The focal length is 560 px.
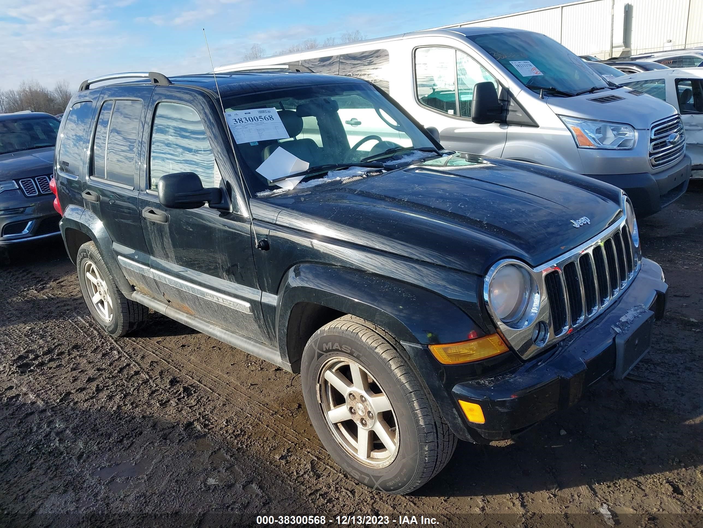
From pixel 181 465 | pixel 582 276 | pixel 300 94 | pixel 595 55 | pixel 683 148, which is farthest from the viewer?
pixel 595 55

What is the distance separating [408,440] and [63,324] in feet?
13.8

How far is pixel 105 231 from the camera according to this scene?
4.31m

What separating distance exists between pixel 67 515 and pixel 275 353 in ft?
4.27

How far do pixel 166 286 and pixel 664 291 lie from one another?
10.0 ft

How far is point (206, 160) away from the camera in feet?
10.8

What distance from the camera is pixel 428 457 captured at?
2441mm

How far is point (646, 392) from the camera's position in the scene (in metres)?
3.27

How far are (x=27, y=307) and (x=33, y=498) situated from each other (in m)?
3.57

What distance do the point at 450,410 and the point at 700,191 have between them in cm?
745

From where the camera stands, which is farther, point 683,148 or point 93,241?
point 683,148

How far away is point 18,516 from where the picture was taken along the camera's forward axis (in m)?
2.85

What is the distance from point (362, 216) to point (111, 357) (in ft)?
9.69

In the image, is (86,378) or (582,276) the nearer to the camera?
(582,276)

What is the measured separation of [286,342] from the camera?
298cm

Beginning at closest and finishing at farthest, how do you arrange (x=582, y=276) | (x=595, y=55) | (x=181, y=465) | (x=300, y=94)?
(x=582, y=276), (x=181, y=465), (x=300, y=94), (x=595, y=55)

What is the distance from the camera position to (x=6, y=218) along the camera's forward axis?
7281 millimetres

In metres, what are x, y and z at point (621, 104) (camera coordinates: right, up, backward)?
(2.70, 1.60, -5.62)

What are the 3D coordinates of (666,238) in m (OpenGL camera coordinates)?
(3.31, 0.26, -5.88)

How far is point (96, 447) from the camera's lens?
337cm

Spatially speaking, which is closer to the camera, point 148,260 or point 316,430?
point 316,430

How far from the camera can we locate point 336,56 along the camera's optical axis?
691 centimetres

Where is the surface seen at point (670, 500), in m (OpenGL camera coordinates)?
(1.41, -1.04, -2.48)
